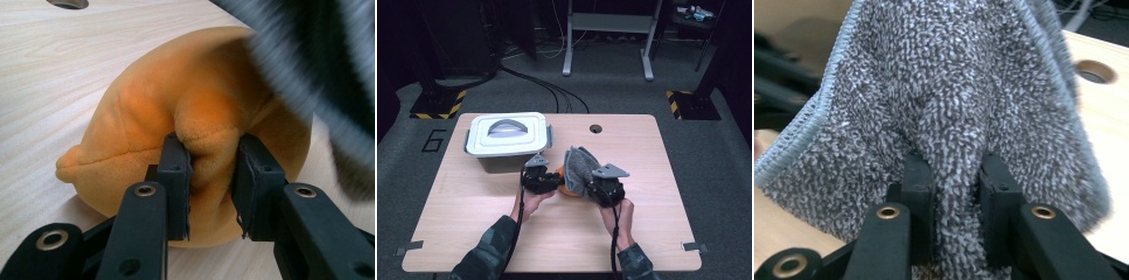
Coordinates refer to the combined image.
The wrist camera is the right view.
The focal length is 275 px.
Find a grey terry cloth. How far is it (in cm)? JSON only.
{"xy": [955, 94], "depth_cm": 8.7}
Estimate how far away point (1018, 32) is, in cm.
9.8
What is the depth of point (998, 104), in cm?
10.5
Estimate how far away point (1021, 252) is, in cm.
7.1
